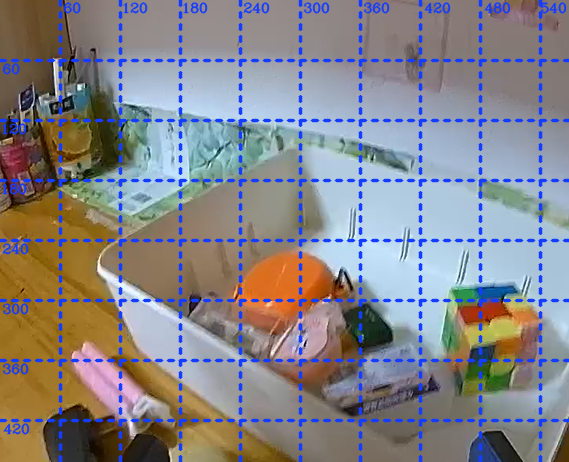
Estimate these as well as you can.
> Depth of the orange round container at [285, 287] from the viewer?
approximately 350 millimeters
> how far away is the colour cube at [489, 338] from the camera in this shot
approximately 276 millimeters
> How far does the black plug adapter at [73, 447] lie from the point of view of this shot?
approximately 262 millimeters
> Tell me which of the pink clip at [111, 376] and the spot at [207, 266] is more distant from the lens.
the spot at [207, 266]
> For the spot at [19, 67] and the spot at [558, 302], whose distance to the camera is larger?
the spot at [19, 67]
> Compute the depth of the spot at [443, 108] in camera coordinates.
approximately 363 millimeters
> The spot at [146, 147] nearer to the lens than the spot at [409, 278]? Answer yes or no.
no
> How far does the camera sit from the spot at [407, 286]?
approximately 412 millimeters
